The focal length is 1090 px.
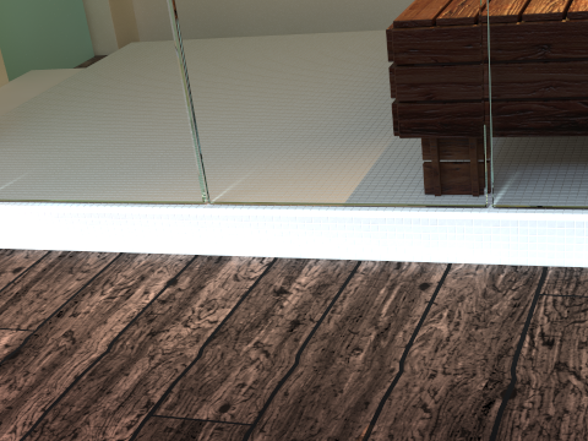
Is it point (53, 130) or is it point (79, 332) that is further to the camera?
point (53, 130)

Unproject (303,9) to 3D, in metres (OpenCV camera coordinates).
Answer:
(0.02, -0.45, 2.40)

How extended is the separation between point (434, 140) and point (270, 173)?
15.9 inches

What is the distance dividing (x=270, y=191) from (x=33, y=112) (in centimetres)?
64

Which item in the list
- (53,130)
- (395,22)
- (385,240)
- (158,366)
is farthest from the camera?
(53,130)

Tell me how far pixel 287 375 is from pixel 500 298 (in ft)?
1.71

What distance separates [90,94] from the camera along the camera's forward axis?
105 inches

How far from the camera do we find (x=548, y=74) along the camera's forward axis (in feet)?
7.55

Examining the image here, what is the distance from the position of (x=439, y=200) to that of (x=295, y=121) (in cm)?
37

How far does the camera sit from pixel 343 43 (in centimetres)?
241

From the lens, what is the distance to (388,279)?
2.48m

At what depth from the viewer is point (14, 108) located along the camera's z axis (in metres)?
2.74

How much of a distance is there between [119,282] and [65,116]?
438mm

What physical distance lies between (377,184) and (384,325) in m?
0.39

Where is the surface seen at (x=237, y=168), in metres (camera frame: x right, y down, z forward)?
(-0.14, -0.12, 2.62)

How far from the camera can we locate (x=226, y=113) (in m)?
2.57

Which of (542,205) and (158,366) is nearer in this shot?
(158,366)

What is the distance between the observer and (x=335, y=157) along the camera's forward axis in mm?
2529

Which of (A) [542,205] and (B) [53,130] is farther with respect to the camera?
(B) [53,130]

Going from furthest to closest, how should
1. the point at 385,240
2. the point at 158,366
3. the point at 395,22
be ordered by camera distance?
1. the point at 385,240
2. the point at 395,22
3. the point at 158,366

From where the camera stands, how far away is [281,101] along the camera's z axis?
2.51m

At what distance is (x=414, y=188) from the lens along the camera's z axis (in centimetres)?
250

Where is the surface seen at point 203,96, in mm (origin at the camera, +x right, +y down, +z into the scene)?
(-211, -288, 2563)
